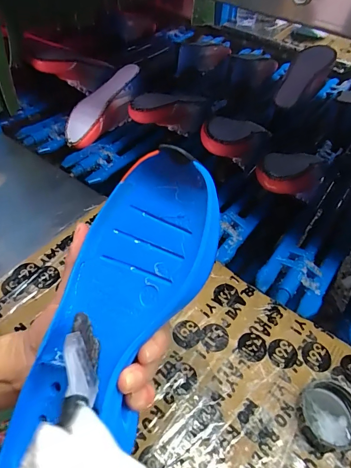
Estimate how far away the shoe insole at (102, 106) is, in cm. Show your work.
Endpoints: (65, 131), (139, 70)
Real span ≈ 20.1 cm
Span in the image = sqrt((139 - 65)^2 + (131 - 70)^2) = 96 px
Focal length ≈ 350 px
Depth = focal length * real span / span in the image = 350 * 20.1 / 96 = 73.3 cm
